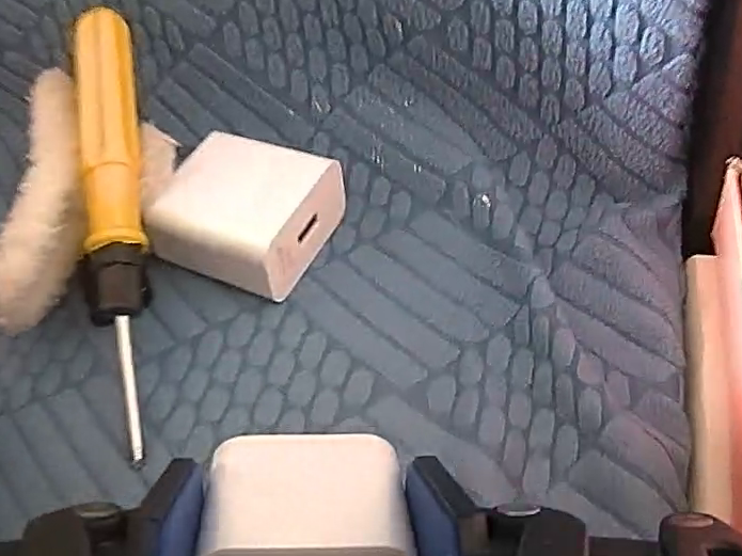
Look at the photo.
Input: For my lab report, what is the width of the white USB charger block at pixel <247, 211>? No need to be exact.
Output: I'd estimate 0.06 metres.
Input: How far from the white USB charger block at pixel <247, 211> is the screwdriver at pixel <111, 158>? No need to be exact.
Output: Just about 0.05 metres.
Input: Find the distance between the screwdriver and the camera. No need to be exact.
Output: I'd say 0.25 metres.
